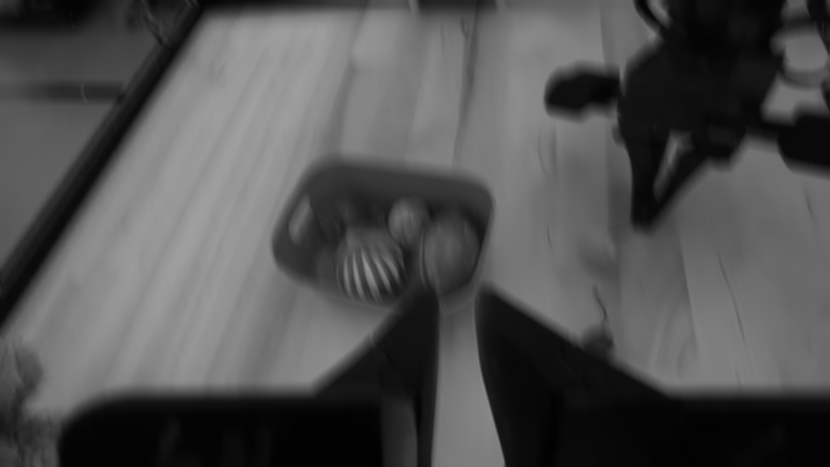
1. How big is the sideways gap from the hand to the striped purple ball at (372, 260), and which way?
44 mm to the left
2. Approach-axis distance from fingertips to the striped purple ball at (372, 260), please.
186 mm
